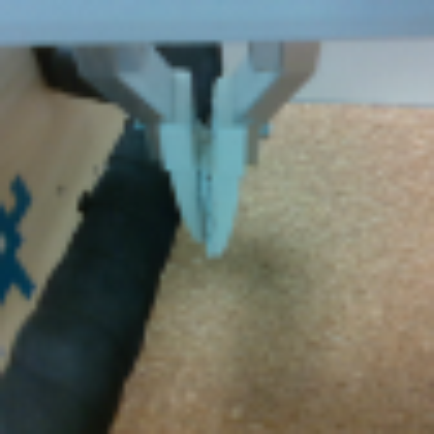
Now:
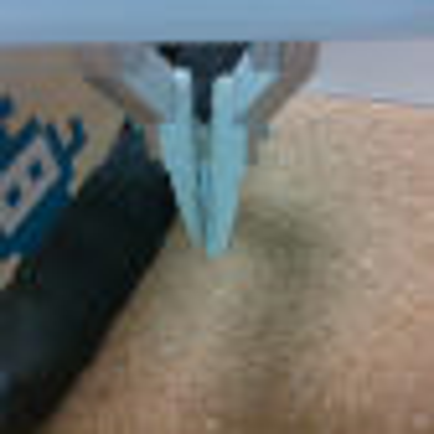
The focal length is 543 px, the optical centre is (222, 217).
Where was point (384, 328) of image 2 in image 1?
[210, 325]
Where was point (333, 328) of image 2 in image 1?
[162, 332]
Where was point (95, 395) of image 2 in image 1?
out of view
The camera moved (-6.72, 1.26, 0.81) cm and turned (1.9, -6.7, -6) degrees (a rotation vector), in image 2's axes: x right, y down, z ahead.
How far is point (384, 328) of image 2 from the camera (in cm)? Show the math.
Same point in image 1: (210, 325)
Lens distortion: small
With the camera's turn undone = (210, 325) rotated by (-1.9, 6.7, 6) degrees = (261, 346)
Disparity in x = 261 − 384 = -123 px
Pixels from centre = 261 − 222 = 39 px
Depth = (focal length × move right − pixels from centre × move ahead) / disparity = (543 × (-6.72) − 39 × 0.81) / (-123) = (-3648.96 − 31.59) / (-123) = -3680.55 / (-123) = 29.9 cm
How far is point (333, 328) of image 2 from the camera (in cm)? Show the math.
Same point in image 1: (162, 332)
Lens distortion: small
With the camera's turn undone = (162, 332) rotated by (-1.9, 6.7, 6) degrees = (213, 346)
Disparity in x = 213 − 333 = -120 px
Pixels from centre = 213 − 222 = -9 px
Depth = (focal length × move right − pixels from centre × move ahead) / disparity = (543 × (-6.72) − (-9) × 0.81) / (-120) = (-3648.96 − (-7.29)) / (-120) = -3641.67 / (-120) = 30.3 cm
